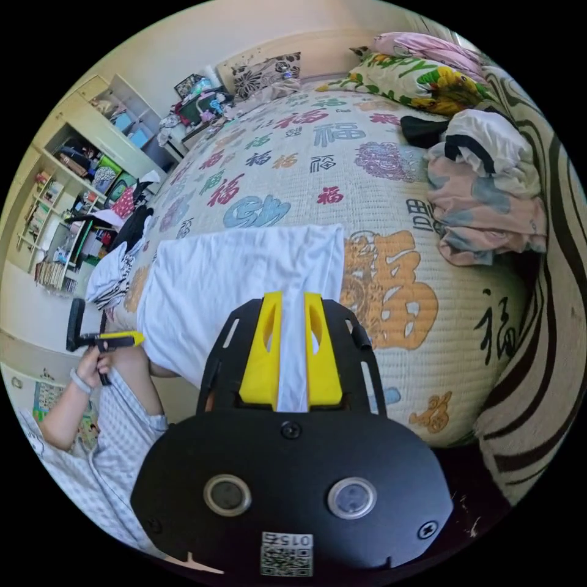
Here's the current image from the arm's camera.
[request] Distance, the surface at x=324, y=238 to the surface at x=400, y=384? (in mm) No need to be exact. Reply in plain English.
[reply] Best guess: 201 mm.
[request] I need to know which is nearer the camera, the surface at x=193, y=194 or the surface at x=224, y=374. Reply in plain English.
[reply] The surface at x=224, y=374 is closer.
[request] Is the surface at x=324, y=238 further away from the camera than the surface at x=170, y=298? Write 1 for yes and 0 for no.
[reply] 0
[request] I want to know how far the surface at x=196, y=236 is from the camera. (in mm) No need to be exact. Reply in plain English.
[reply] Roughly 327 mm from the viewpoint.
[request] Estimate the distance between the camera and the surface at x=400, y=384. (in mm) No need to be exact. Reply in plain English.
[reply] It's about 148 mm away.
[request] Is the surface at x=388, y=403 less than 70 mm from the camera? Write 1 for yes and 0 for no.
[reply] 0
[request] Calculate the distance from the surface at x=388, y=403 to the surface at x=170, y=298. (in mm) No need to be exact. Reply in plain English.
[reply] It's about 411 mm.
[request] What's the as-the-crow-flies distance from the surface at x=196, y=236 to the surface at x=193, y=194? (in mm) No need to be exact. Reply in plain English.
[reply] I get 233 mm.
